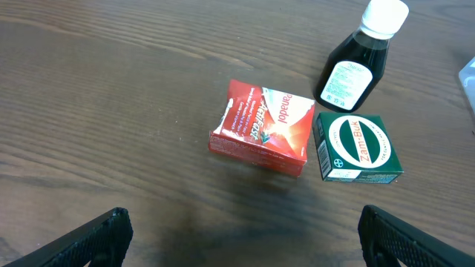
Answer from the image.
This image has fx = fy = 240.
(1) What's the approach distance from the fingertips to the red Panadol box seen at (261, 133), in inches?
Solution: 4.5
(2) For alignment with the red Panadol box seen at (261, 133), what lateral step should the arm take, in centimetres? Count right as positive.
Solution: +2.0
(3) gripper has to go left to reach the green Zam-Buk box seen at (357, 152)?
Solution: No
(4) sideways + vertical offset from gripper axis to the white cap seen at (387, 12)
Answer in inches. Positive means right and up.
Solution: (+4.6, +3.0)
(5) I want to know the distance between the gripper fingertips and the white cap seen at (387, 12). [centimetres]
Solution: 19.6
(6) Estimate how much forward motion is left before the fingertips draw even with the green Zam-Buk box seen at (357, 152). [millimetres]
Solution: 112
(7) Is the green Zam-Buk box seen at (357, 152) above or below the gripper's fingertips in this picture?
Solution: Above
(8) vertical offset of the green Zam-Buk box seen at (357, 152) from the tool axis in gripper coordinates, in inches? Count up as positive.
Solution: -1.4
